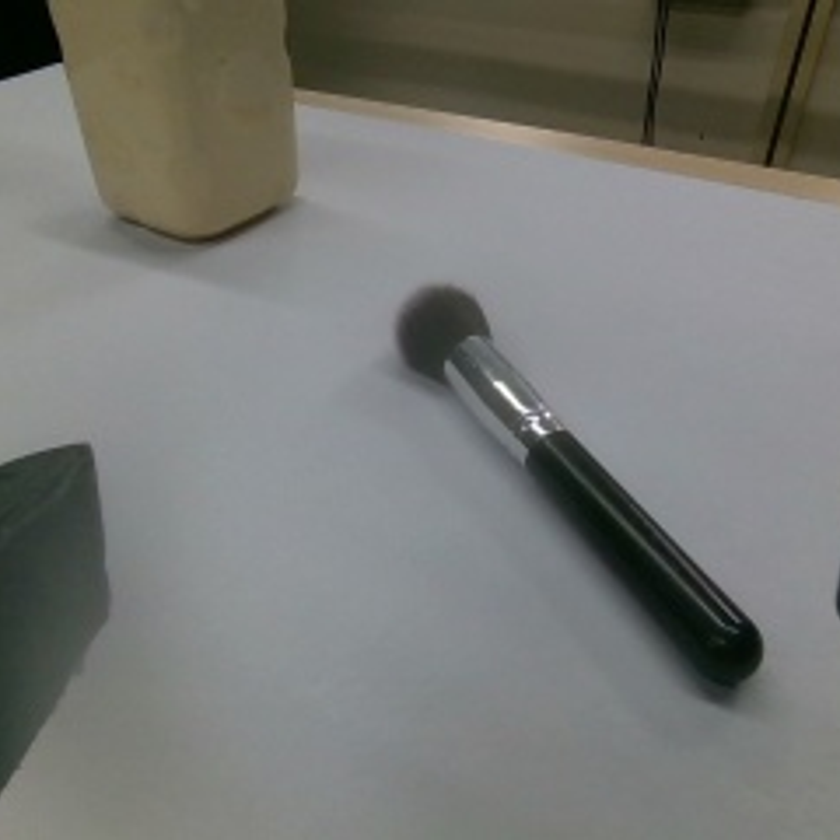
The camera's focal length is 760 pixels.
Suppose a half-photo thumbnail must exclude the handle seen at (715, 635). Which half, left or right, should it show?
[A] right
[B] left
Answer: B
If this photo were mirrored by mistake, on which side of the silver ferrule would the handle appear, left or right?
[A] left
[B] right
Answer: A
